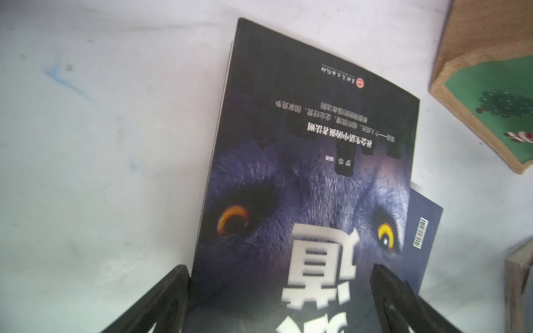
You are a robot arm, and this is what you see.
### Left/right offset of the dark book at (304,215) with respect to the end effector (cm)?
My estimate is 1.6 cm to the right.

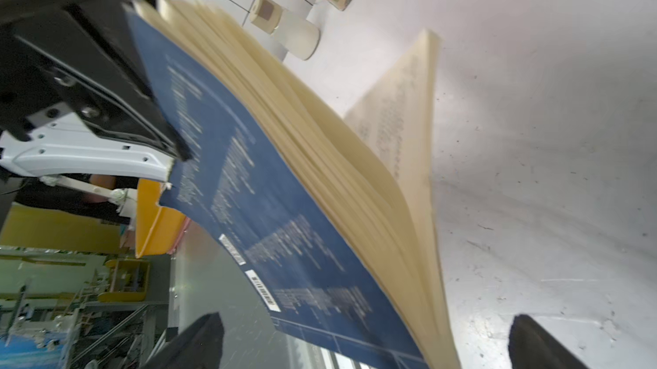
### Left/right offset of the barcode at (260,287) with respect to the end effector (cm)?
My estimate is 6.5 cm to the left.

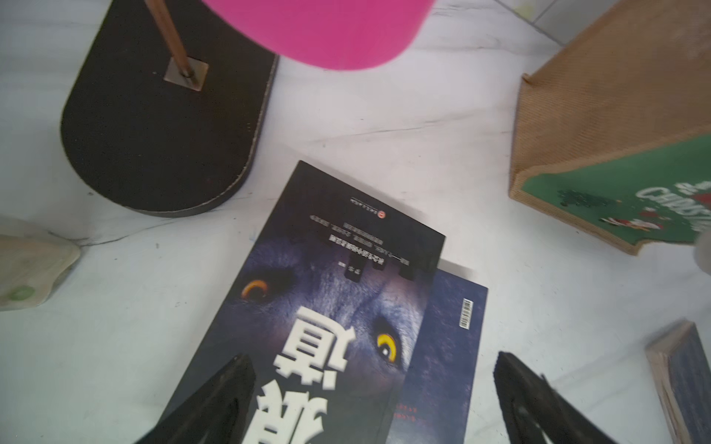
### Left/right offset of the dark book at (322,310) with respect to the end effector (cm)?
My estimate is 3.4 cm to the left.

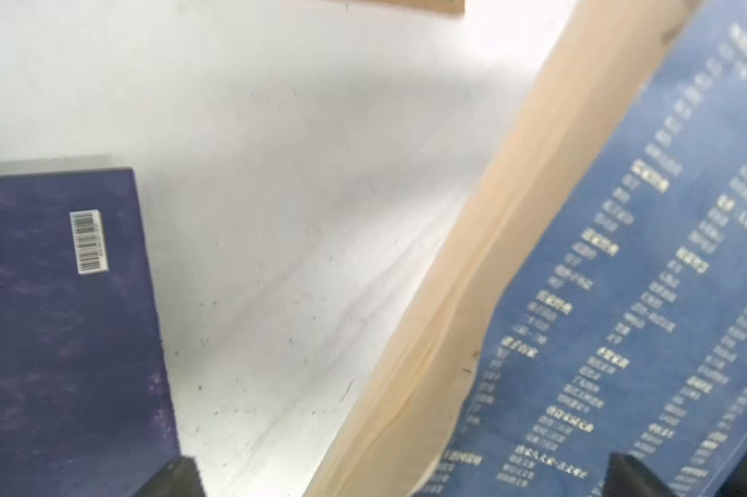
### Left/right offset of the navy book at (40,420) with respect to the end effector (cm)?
My estimate is 13.0 cm to the left.

